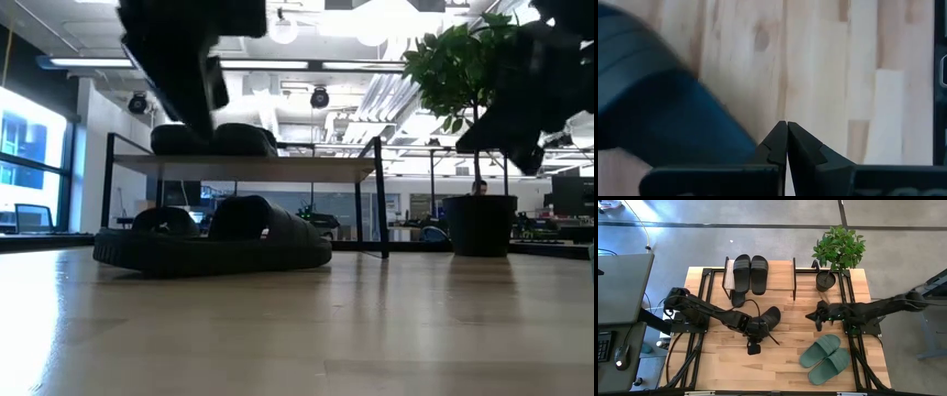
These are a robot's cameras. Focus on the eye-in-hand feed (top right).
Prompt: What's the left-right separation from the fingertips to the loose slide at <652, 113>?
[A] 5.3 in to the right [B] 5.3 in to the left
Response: B

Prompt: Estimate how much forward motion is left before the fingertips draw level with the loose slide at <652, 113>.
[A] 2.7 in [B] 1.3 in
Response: A

